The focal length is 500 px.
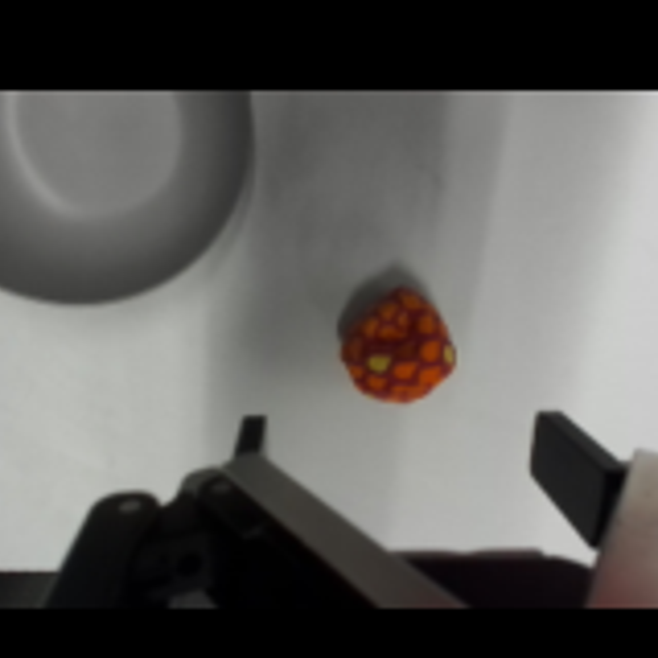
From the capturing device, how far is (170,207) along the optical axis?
0.952 ft

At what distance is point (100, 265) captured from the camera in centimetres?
27.5

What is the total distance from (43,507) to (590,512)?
14.08 inches

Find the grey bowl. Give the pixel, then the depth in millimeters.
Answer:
[55, 187], 282 millimeters

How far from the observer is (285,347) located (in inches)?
12.82

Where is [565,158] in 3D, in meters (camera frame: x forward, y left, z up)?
(0.309, -0.139, 0.101)

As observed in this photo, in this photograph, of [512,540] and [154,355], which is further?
[512,540]

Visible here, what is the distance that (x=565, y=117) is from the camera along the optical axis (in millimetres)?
302

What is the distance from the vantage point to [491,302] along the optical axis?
331mm

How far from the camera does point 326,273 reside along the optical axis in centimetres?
31.4

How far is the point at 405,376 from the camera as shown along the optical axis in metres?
0.28

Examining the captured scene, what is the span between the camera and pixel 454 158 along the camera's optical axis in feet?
0.99

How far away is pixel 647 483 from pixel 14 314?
1.084 ft

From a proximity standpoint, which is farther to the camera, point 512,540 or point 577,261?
point 512,540

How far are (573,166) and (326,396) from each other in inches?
8.15

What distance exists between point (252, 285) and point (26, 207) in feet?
0.44

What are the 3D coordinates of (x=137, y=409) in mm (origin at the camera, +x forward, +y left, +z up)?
(328, 130, -54)

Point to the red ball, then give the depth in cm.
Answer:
(400, 347), 27.3 cm
